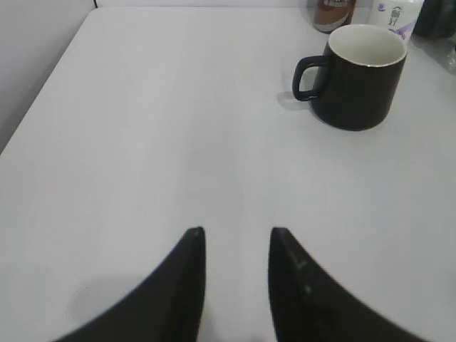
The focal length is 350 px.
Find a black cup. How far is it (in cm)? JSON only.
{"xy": [358, 75], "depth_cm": 35.5}
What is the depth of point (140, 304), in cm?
7.3
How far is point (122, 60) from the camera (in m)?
0.499
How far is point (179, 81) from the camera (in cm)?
46.5
